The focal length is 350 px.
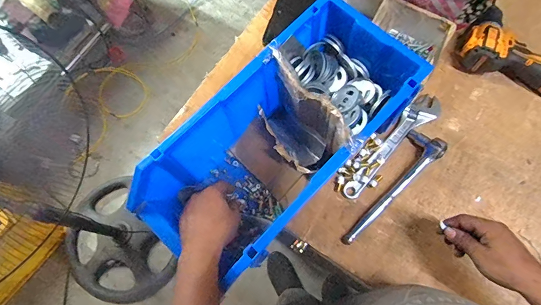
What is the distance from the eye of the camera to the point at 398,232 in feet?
1.948

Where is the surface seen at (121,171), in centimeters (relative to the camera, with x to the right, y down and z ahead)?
(-65.1, 8.4, 152.0)

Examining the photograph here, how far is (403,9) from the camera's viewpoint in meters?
0.650

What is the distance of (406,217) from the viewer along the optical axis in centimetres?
60.0

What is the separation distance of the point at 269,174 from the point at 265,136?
6.9 centimetres

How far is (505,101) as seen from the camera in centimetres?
65.6

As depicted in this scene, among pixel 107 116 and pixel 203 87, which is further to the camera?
pixel 107 116

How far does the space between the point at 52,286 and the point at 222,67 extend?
1.223 meters

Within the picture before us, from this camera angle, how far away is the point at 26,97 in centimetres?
141.8

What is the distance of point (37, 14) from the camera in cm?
135.7

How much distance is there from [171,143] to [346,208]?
1.047 ft

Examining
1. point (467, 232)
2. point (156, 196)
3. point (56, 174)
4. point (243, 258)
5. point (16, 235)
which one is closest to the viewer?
point (243, 258)

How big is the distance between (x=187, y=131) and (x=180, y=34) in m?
1.347

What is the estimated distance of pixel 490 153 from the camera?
24.72 inches

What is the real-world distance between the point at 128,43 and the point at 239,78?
138.8cm

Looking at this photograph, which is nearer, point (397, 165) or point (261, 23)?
point (397, 165)

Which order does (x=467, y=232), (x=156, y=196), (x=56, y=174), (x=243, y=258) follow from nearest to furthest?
(x=243, y=258) → (x=467, y=232) → (x=156, y=196) → (x=56, y=174)

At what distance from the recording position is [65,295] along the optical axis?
1354mm

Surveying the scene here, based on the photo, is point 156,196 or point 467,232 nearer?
point 467,232

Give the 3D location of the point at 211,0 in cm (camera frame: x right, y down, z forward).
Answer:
(-29.6, -76.5, 174.7)

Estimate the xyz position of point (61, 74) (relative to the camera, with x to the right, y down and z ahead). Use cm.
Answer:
(-89.4, -33.3, 148.5)

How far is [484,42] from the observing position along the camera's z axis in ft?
2.085

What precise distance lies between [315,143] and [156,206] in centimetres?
27.6
